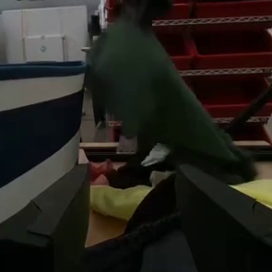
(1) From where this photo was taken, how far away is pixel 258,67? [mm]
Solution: 1013 millimeters
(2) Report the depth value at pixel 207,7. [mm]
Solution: 990 millimeters
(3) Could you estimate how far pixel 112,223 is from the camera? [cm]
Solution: 49 centimeters
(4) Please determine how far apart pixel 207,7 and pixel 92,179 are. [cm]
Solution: 71 centimeters
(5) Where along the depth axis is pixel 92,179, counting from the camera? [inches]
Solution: 24 inches
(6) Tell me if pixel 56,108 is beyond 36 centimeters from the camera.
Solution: no
